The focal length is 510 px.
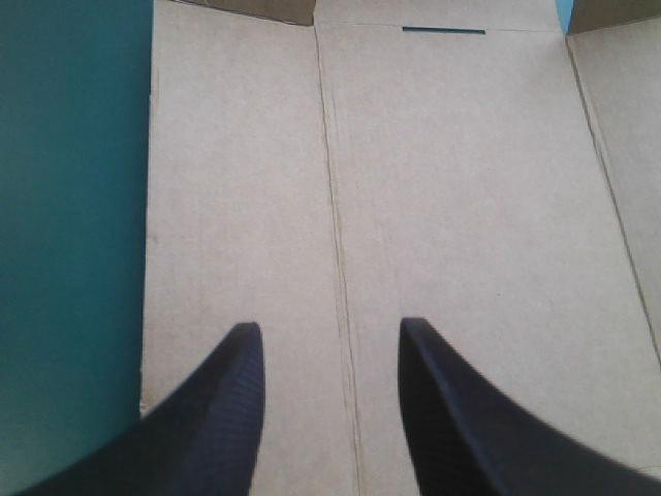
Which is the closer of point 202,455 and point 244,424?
point 202,455

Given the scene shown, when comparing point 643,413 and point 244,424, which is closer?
point 244,424

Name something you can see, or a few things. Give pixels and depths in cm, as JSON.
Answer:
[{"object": "box", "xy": [444, 186], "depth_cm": 30.0}]

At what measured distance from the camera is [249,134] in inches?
11.39

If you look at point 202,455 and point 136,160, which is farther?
point 136,160

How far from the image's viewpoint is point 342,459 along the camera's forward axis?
242 millimetres

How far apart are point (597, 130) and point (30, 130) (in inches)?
13.17

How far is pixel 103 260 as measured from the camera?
0.829 ft

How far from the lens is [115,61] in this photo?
291mm

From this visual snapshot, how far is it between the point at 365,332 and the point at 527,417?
0.189 m

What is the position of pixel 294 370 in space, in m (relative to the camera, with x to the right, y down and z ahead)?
(-0.016, 0.073, 0.252)

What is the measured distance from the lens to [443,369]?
9.1 centimetres

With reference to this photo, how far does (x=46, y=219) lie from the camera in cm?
25.5

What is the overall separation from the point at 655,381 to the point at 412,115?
0.201 meters

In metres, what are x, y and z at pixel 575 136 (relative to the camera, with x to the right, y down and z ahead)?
(0.159, -0.055, 0.328)

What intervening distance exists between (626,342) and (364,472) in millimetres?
164

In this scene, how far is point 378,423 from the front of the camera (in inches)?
9.86

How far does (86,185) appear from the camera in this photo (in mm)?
264
